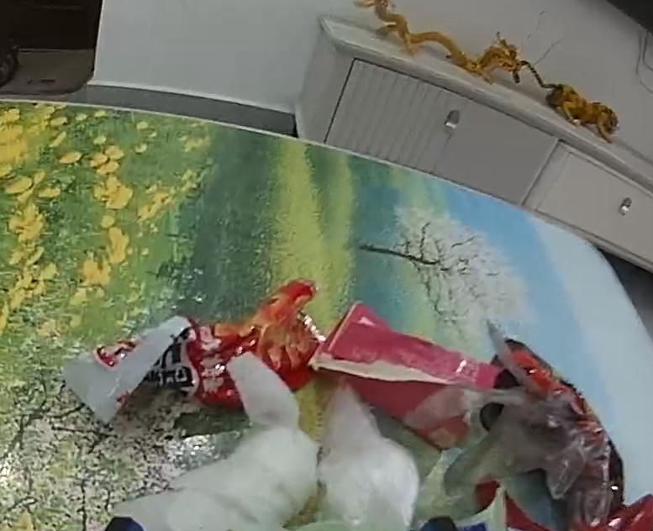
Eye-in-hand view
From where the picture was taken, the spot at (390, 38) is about 1.25 m away.
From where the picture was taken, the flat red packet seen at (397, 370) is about 0.19 m away.
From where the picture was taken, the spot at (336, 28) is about 1.20 m away.
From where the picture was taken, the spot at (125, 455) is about 0.16 m away.
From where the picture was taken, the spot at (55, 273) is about 0.22 m away.
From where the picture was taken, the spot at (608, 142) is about 1.40 m away.
